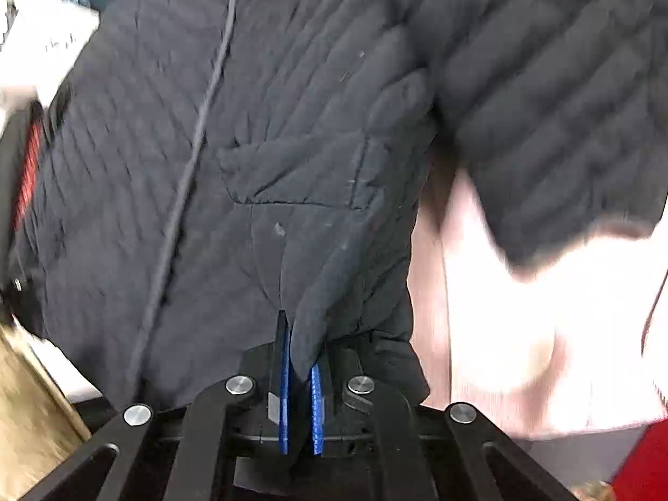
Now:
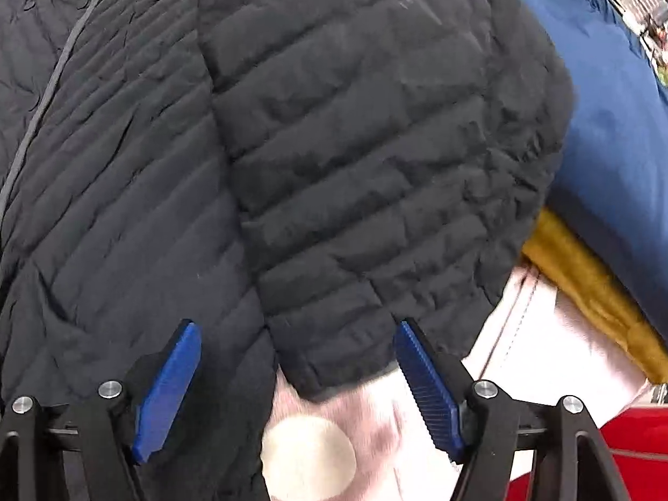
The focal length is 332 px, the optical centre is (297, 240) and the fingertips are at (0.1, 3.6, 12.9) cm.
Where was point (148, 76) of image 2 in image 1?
out of view
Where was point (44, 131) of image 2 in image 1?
[234, 51]
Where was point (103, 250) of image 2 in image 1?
[297, 96]
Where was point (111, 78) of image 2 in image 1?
out of view
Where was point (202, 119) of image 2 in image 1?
out of view
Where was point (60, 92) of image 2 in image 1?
[239, 23]
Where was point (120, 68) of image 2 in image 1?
out of view
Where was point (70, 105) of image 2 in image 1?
[250, 27]
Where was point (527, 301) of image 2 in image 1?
out of view
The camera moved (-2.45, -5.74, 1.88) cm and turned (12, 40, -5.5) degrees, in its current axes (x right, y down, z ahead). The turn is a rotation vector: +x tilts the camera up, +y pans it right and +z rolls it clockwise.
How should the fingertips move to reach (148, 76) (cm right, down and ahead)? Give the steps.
Same point in image 1: out of view, so can't triangulate
Estimated depth ≈ 22.3 cm
Right of the camera ≈ -12.0 cm
Down from the camera ≈ -13.2 cm
From the fingertips = (right, down, depth) - fingertips = (-12.0, -13.2, 22.3) - (0.1, 3.6, 12.9) = (-12.1, -16.8, 9.4) cm
Between the fingers? no
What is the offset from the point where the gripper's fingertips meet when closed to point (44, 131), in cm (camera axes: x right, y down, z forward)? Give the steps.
Same point in image 1: (234, 51)
Lens distortion: too large to triangulate
Estimated depth ≈ 19.7 cm
Right of the camera ≈ -20.3 cm
Down from the camera ≈ -8.7 cm
From the fingertips = (right, down, depth) - fingertips = (-20.3, -8.7, 19.7) - (0.1, 3.6, 12.9) = (-20.4, -12.3, 6.8) cm
Between the fingers? no
